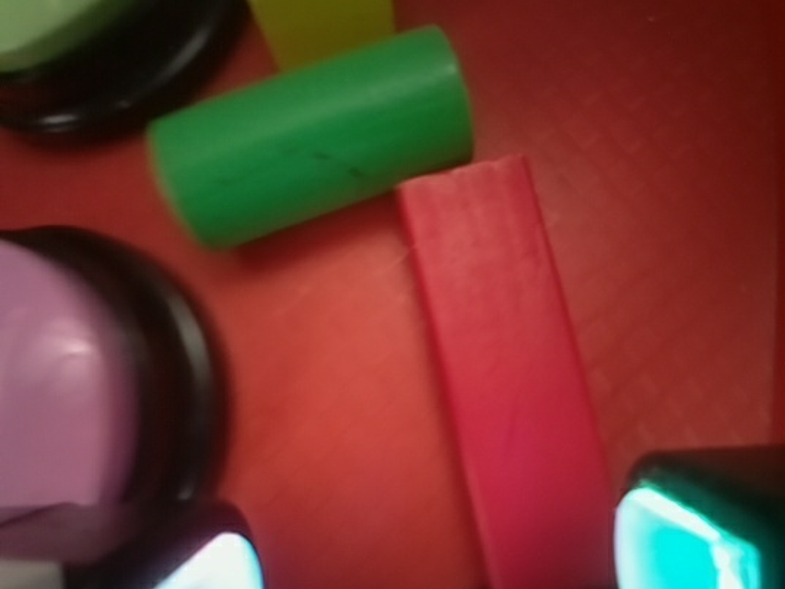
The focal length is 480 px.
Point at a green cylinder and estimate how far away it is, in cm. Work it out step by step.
Pixel: (316, 136)
Opposite edges: (290, 72), (338, 208)
Span in the image = sqrt((338 - 290)^2 + (208 - 72)^2) = 144 px
Physical span ≈ 2.9 cm
Distance = focal length * physical span / span in the image = 480 * 2.9 / 144 = 9.7 cm
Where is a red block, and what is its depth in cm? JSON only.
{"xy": [505, 407], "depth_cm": 9.8}
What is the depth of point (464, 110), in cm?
9.7
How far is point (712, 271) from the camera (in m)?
0.115
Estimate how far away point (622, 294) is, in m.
0.114
